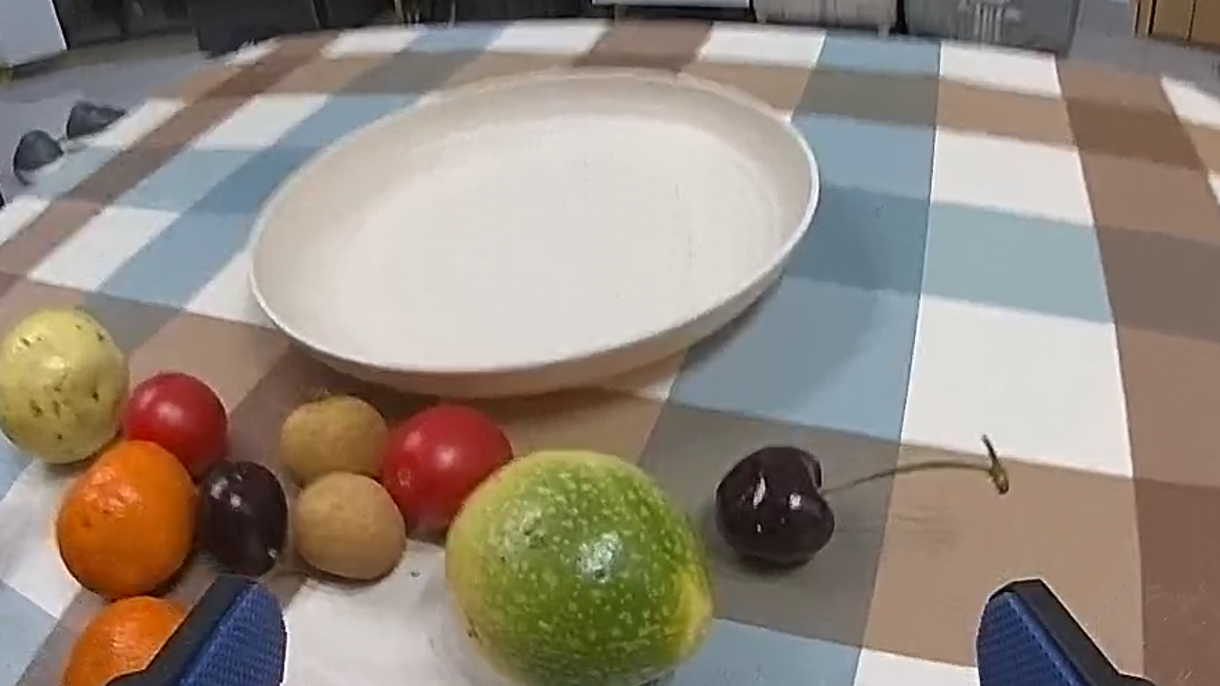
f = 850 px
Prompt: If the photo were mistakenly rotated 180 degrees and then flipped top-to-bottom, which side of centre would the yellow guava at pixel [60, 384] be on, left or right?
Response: right

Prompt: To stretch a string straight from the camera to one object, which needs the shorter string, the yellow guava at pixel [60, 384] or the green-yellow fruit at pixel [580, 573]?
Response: the green-yellow fruit

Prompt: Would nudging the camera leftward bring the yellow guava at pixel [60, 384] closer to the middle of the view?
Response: yes

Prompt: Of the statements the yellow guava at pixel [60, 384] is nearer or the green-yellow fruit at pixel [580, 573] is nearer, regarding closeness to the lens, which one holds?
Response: the green-yellow fruit is nearer

